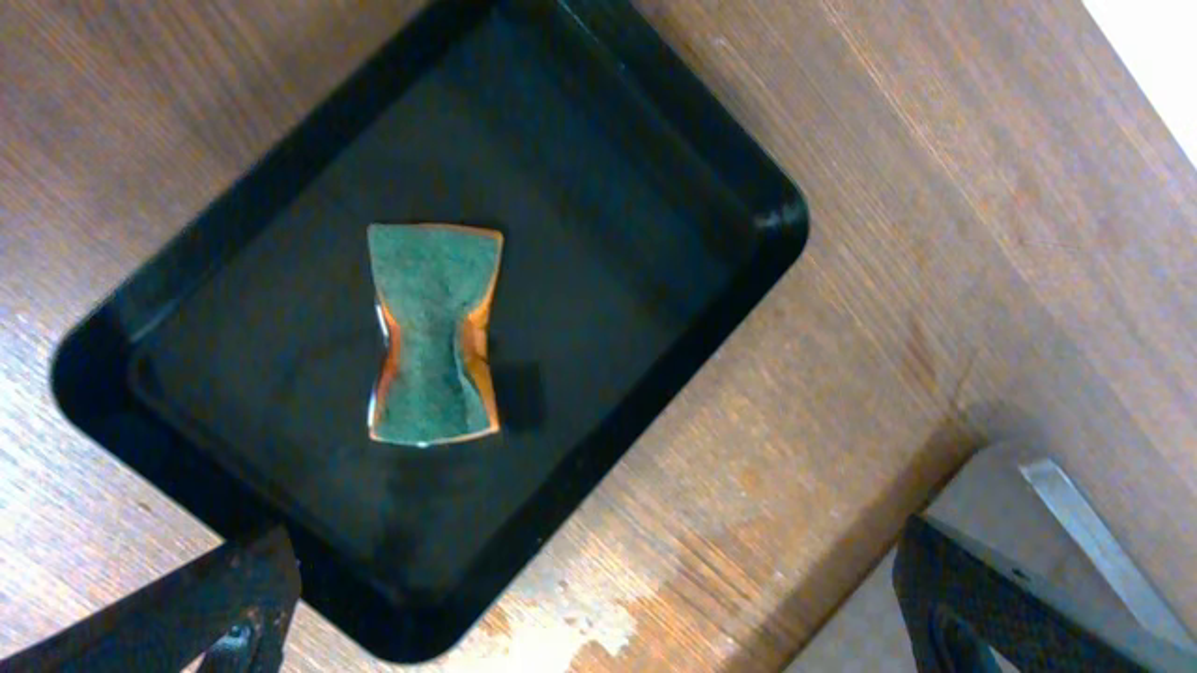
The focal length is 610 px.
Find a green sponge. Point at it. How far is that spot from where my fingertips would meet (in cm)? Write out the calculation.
Where the fingertips would meet: at (594, 553), depth ≈ 9.5 cm
Green sponge: at (434, 337), depth ≈ 25.4 cm
Ahead = object depth − fingertip depth = 25.4 − 9.5 = 15.9 cm
Right of the fingertips ≈ -6.9 cm
Down from the fingertips ≈ -3.4 cm
Total distance = √(ahead² + right² + down²) = √(15.9² + (-6.9)² + (-3.4)²) = 17.7 cm
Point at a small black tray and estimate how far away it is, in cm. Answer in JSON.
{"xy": [618, 243], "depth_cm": 30.3}
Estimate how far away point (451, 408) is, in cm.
25.8
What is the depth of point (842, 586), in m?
0.338
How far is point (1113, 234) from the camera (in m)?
0.378
